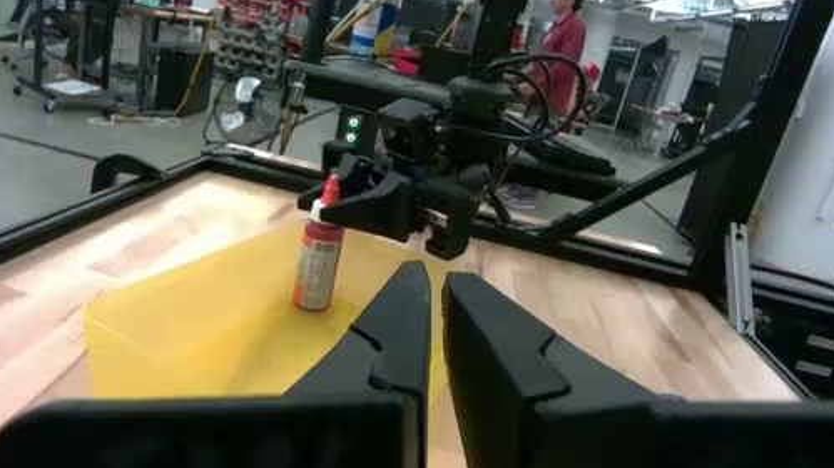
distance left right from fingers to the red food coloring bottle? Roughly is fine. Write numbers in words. Left eight centimetres
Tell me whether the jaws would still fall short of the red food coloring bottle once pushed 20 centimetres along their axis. Yes
